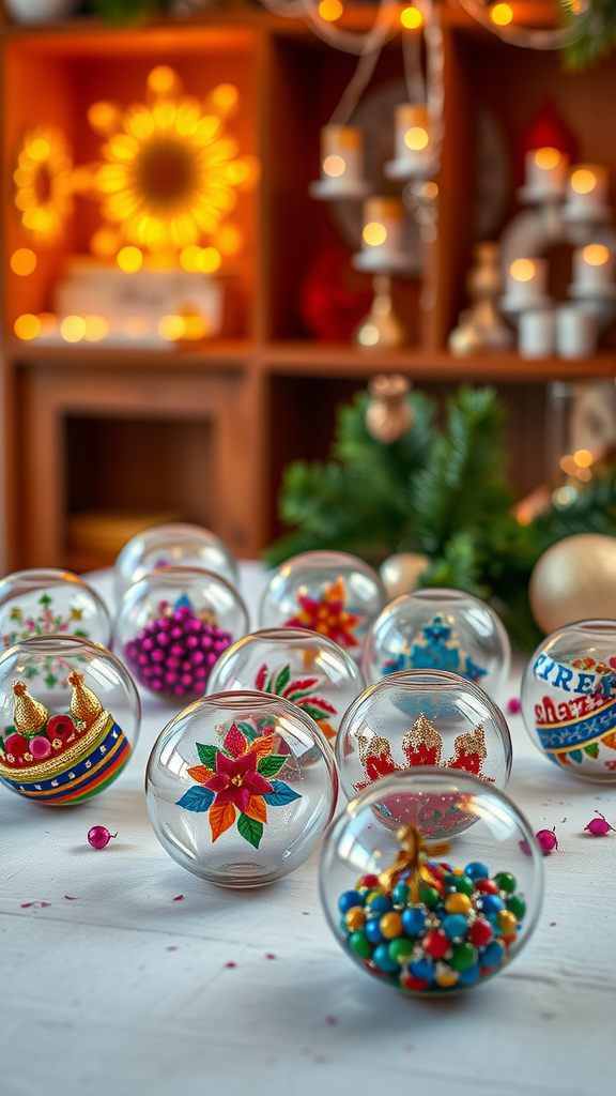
The distance from the camera to the red ornament in background at (334, 298) is 76.3 inches.
The distance from the camera to the glass sphere ornament at (431, 883) is 26.1 inches.
The distance from the camera to point (364, 605) is 39.1 inches.
The distance from the camera to point (136, 173) is 82.1 inches.
The distance from the camera to the white candle holder at (383, 238) is 72.6 inches.
